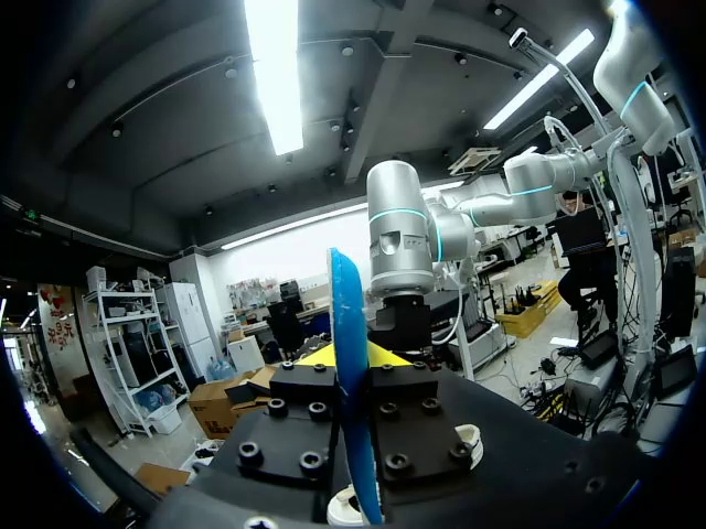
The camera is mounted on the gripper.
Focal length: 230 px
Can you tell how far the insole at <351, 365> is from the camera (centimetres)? Close to 8.6 cm.
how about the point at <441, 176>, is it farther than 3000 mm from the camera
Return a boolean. True
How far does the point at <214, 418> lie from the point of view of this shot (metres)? Around 1.185 m.
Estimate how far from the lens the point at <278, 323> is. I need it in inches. 130.6 in from the camera.
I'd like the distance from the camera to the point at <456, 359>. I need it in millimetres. Looks like 1646 mm.
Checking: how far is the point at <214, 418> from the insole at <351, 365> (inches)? Close to 74.7 in.
